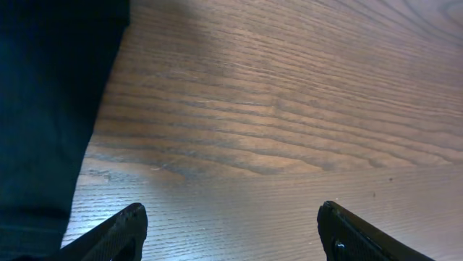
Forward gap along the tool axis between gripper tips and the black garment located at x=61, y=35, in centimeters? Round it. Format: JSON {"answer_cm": 11}
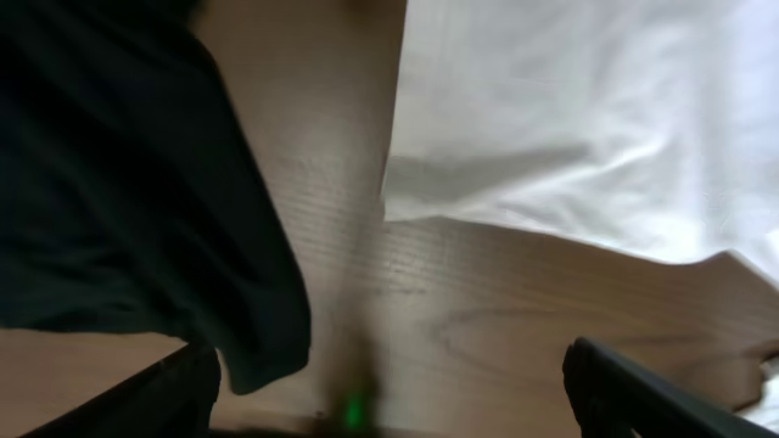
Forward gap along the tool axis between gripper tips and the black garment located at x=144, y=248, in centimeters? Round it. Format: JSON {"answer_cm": 12}
